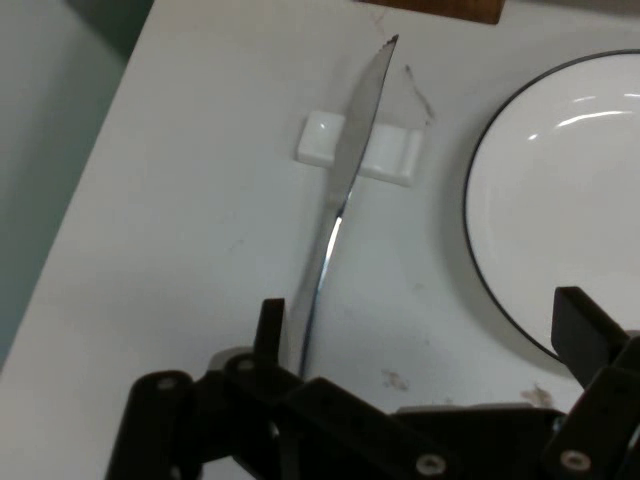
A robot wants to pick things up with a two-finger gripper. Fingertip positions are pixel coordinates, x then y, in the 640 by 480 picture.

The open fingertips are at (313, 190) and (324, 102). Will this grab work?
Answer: Yes

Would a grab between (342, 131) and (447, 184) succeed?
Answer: No

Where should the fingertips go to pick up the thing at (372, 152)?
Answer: [[290, 152], [432, 149]]

